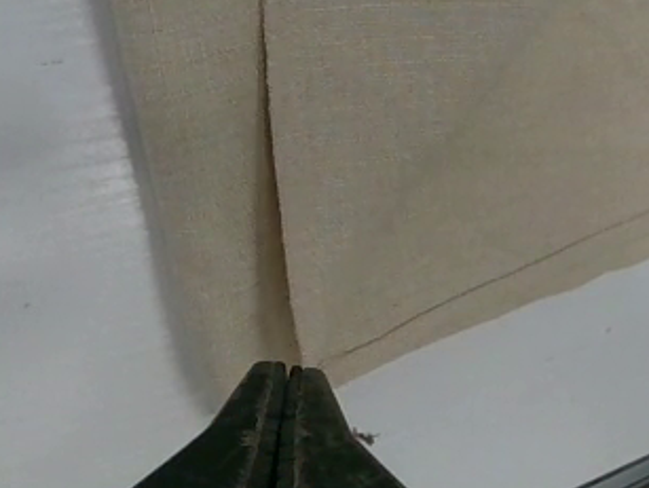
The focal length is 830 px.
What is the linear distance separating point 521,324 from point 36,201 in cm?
18.1

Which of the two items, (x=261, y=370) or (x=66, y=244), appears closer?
(x=261, y=370)

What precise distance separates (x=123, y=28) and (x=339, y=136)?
6.8cm

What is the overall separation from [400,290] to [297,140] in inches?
2.59

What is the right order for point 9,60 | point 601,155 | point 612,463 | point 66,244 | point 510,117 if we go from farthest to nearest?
point 612,463 → point 601,155 → point 510,117 → point 66,244 → point 9,60

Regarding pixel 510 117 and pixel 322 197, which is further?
pixel 510 117

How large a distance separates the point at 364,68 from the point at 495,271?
0.092 m

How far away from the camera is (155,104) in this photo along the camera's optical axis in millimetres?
212

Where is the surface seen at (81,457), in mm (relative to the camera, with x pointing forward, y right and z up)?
(238, -71, -62)

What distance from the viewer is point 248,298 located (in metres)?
0.244

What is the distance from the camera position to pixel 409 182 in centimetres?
25.7

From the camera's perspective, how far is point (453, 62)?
0.250 metres

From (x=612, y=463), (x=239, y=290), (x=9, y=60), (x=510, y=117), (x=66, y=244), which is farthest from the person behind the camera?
(x=612, y=463)

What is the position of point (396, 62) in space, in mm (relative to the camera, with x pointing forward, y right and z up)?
(241, 21, 52)

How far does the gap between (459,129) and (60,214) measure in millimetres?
123

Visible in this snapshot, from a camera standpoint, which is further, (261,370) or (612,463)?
(612,463)

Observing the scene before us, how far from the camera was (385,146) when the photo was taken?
0.249 meters

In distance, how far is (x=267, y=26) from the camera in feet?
0.717

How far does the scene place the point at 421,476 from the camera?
12.20 inches

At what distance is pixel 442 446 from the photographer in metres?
0.310

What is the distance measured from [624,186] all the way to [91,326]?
0.196m

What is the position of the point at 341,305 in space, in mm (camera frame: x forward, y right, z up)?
(260, 5, -19)

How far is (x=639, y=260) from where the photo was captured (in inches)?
12.79
